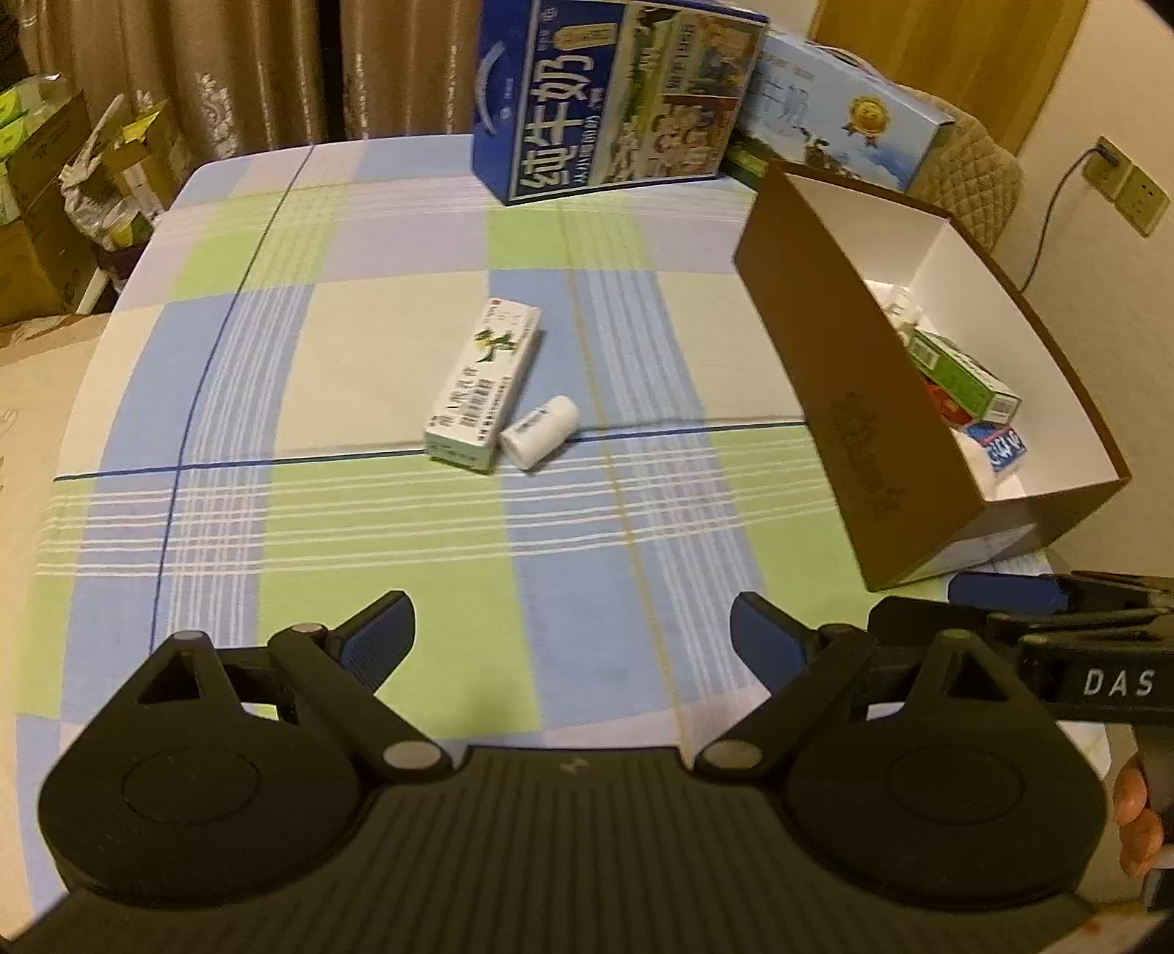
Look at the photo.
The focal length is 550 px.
Output the position of the small white bottle relative to the camera: x, y, z in m, axes x forward, y left, z up.
=> (0.325, 0.020, 0.021)
